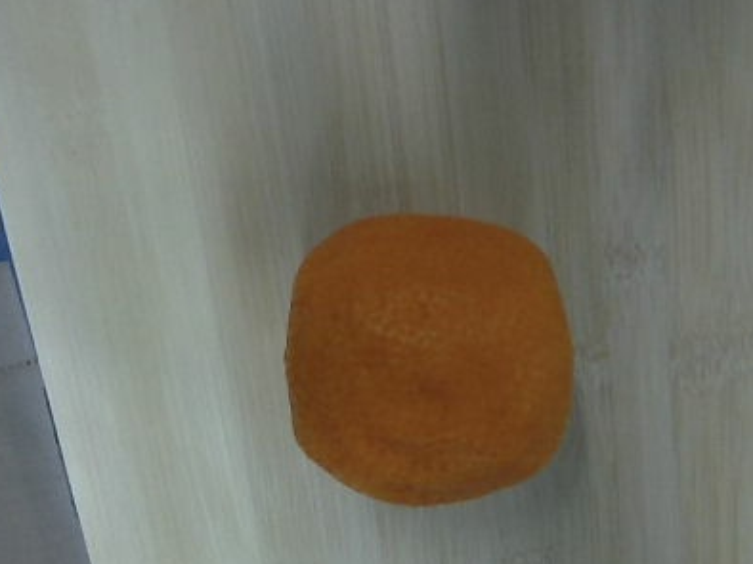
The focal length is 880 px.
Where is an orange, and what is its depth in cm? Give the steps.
Pixel: (427, 347)
Opposite edges: (285, 359), (572, 359)
Apparent span = 572 - 285 = 287 px
Actual span ≈ 6.6 cm
Distance from the camera = focal length · actual span / apparent span = 880 · 6.6 / 287 = 20.2 cm
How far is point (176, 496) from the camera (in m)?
0.271
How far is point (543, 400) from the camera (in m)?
0.198
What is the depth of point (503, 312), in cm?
19.6
